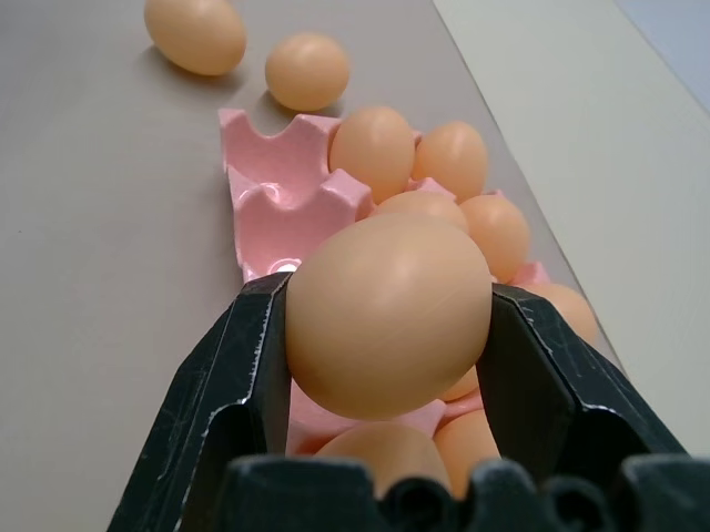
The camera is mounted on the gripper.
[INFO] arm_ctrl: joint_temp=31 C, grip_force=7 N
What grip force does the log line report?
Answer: 7 N
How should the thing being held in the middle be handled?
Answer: Gently, without squeezing hard
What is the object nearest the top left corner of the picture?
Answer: It is a tan egg lying on the grey surface.
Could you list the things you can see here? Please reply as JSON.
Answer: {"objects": ["eggs", "pink egg tray", "black gripper jaws", "grey surface"]}
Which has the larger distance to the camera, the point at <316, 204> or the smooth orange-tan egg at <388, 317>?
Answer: the point at <316, 204>
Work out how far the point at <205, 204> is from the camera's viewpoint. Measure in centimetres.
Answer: roughly 19.2 cm
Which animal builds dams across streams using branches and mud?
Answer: The beaver
